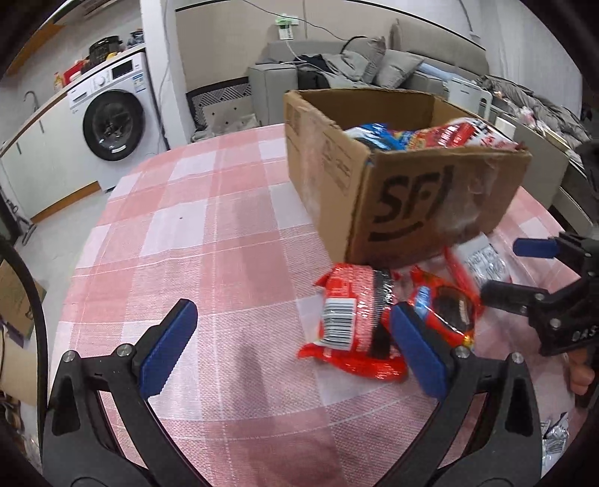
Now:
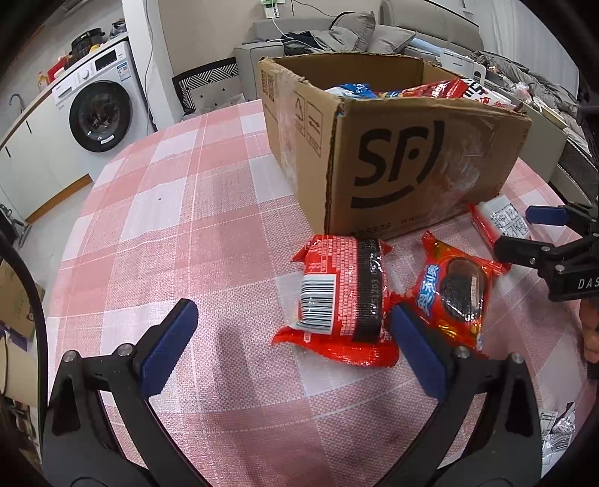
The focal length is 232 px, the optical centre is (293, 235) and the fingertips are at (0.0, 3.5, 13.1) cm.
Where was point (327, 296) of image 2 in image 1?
[347, 317]
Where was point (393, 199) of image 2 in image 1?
[405, 233]
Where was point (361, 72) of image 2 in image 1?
[379, 109]
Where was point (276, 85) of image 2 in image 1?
[303, 122]
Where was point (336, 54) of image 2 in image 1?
[356, 89]
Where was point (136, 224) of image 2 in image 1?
[157, 241]
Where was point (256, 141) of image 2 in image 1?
[275, 168]
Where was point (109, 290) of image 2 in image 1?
[129, 301]
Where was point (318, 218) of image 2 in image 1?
[339, 249]
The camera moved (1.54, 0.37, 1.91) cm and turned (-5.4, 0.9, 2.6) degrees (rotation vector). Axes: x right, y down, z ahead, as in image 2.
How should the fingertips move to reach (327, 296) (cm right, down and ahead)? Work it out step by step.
In image 1: (347, 317)
Lens distortion: too large to triangulate
Depth by eye ≈ 11.6 cm
Right of the camera ≈ 1.8 cm
Down from the camera ≈ 3.2 cm
Offset = (right, down, depth) − fingertips = (1.8, 3.2, 11.6) − (0.0, 3.5, 13.1) = (1.8, -0.3, -1.5) cm
Between the fingers? yes
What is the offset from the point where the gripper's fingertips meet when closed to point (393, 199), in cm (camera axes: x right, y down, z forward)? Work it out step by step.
In image 1: (405, 233)
Lens distortion: small
Without the rotation = (405, 233) rotated by (5.4, -0.9, -2.6) degrees = (401, 206)
Shift in x = 401 − 393 = 8 px, too small to triangulate
Depth by eye ≈ 14.0 cm
Right of the camera ≈ 6.6 cm
Down from the camera ≈ -2.4 cm
Offset = (right, down, depth) − fingertips = (6.6, -2.4, 14.0) − (0.0, 3.5, 13.1) = (6.6, -5.9, 0.9) cm
Between the fingers? no
